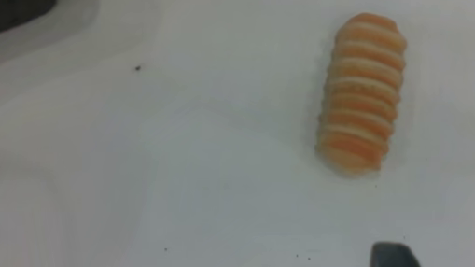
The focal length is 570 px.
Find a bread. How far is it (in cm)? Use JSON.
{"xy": [363, 93], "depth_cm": 48.4}
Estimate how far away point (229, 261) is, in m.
0.471
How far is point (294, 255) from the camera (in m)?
0.471
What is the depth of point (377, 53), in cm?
50.0
